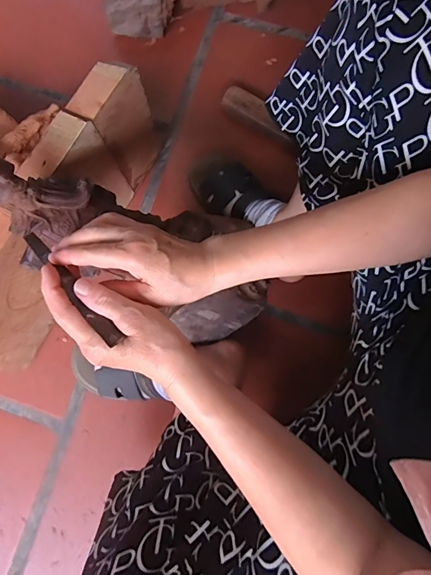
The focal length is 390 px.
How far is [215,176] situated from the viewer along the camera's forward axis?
60.7cm

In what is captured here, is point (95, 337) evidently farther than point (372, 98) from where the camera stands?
No

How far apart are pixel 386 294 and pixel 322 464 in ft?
0.575

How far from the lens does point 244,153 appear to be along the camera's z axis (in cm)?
67.4

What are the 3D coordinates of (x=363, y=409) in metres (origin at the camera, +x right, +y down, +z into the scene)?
(0.139, 0.111, 0.407)

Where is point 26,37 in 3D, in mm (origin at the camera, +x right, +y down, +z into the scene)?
(-363, -481, 653)

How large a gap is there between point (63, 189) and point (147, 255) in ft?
0.444

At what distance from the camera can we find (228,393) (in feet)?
1.139

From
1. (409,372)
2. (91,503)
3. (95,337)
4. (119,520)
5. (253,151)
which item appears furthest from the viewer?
(253,151)

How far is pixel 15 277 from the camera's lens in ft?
1.472

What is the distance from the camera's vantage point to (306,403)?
2.024ft

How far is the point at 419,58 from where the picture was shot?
0.304 meters

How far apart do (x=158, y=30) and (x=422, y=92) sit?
0.538m

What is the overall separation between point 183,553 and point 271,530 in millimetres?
95

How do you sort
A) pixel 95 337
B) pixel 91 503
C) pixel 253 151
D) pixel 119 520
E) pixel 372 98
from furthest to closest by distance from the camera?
pixel 253 151 → pixel 91 503 → pixel 119 520 → pixel 372 98 → pixel 95 337

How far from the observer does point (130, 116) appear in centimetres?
49.5

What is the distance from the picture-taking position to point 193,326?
0.528 meters

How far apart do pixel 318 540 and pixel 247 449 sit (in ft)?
0.238

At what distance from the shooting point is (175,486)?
0.433 meters

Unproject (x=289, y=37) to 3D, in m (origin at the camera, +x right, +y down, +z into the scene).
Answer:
(0.139, -0.482, 0.689)

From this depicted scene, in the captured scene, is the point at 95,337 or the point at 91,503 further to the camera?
the point at 91,503

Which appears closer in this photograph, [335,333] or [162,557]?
[162,557]

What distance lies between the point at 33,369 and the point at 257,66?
25.77 inches
